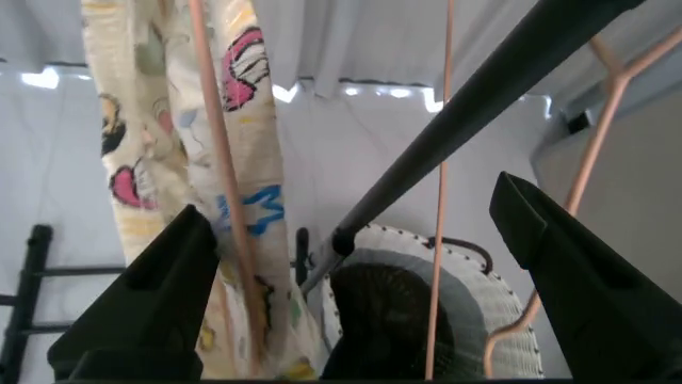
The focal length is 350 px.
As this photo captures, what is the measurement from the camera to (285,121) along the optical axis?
1246 millimetres

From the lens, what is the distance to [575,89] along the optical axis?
5.020 ft

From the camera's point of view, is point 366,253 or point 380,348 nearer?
point 366,253

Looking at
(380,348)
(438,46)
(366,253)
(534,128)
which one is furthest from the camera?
(534,128)

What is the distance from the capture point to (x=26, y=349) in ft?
2.842

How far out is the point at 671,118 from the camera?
1006 mm

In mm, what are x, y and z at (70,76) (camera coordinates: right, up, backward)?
(-885, 381, -1127)

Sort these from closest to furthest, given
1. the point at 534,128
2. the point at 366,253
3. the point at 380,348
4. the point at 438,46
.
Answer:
the point at 366,253
the point at 380,348
the point at 438,46
the point at 534,128

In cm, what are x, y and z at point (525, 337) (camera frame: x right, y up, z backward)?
(39.3, -30.5, -70.8)

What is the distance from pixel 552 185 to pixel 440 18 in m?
0.798

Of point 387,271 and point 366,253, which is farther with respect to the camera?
point 387,271

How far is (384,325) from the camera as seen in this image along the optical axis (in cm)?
105.1

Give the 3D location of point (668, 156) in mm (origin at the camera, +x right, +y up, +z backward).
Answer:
(1001, 105, -1020)

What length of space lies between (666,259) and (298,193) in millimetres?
1169

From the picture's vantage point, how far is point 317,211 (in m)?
1.164

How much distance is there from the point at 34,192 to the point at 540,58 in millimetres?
1297

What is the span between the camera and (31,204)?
98.3cm

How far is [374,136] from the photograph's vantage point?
4.322 ft

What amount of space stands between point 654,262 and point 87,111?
1.879 metres

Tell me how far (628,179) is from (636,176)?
2.8 centimetres

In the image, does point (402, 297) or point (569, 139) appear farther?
point (569, 139)

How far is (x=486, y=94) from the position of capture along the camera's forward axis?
6.26 inches

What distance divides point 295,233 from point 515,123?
1.103m
